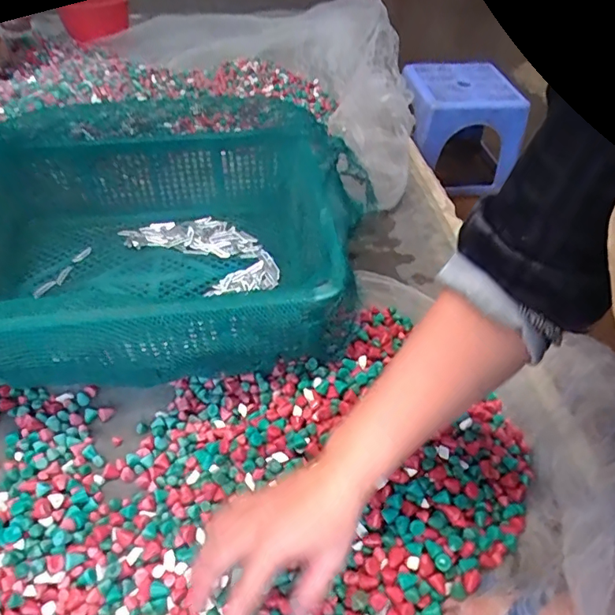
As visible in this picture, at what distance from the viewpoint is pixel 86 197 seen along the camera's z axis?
0.839 meters

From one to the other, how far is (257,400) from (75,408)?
8.23 inches

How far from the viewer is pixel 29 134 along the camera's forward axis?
33.00 inches

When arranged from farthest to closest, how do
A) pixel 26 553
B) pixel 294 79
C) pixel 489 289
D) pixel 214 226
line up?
pixel 294 79
pixel 214 226
pixel 26 553
pixel 489 289

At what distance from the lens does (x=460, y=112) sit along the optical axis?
1059 millimetres

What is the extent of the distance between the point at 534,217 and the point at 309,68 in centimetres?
111.9

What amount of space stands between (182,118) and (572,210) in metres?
0.928

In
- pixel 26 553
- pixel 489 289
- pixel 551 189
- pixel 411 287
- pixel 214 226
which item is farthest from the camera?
pixel 214 226

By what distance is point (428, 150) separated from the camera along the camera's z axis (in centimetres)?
109.6

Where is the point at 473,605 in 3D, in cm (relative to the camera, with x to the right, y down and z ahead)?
(14.0, 25.0, 41.7)

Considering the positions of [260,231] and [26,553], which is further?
[260,231]

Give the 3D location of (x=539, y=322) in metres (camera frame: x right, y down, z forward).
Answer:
(0.167, 0.011, 0.356)

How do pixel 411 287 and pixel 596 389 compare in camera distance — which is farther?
pixel 411 287

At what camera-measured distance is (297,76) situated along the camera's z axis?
1.257 metres

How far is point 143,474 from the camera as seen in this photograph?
1.688 feet

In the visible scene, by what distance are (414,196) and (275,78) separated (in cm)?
59.8

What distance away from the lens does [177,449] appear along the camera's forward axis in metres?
0.530

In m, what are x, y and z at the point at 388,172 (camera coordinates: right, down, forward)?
(0.145, -0.242, 0.888)

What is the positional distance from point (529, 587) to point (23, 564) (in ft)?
1.411

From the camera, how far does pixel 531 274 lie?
1.098 ft

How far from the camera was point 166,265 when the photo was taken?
74.3 centimetres

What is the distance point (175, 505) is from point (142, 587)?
75 millimetres

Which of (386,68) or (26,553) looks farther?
(386,68)
